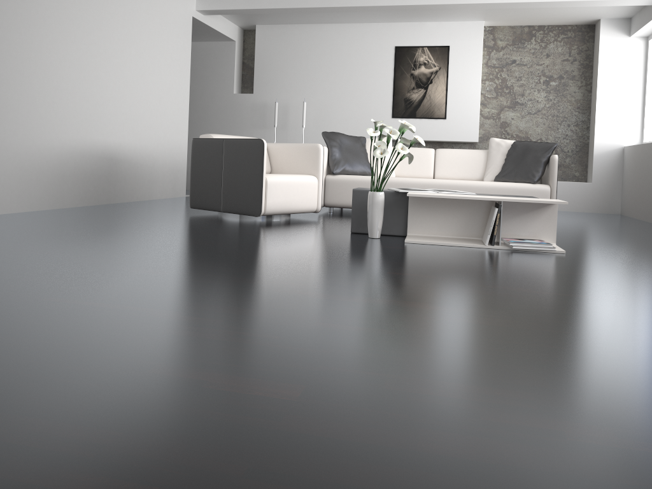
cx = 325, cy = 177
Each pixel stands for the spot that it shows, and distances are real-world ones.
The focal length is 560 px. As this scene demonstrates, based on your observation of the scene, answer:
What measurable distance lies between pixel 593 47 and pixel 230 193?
557cm

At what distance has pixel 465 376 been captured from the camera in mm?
1305

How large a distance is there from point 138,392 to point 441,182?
14.7 ft

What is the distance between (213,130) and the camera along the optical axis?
8.48 meters

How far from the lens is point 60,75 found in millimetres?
4775

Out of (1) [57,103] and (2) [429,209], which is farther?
(1) [57,103]

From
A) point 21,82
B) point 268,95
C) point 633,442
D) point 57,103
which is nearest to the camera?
point 633,442

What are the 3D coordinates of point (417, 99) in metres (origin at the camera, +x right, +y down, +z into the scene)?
(1.27, -1.08, 7.76)

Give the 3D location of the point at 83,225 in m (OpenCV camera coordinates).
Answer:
(-1.63, 0.33, 3.76)

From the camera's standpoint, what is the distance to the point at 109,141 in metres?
5.48

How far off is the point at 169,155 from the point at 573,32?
5529 mm

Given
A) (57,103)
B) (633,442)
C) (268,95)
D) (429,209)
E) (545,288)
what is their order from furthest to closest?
(268,95) → (57,103) → (429,209) → (545,288) → (633,442)

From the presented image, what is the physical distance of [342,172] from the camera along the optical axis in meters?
5.60

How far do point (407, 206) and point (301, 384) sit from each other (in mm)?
2763

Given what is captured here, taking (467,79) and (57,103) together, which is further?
(467,79)

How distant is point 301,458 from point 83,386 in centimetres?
52

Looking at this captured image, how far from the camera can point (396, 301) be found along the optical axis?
79.1 inches

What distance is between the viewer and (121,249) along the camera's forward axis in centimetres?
286

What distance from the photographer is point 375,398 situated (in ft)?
3.81

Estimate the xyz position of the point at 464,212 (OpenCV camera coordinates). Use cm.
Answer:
(94, 24, 379)

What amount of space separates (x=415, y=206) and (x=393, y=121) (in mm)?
4131

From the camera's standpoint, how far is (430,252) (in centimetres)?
322

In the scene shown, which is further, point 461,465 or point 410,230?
point 410,230
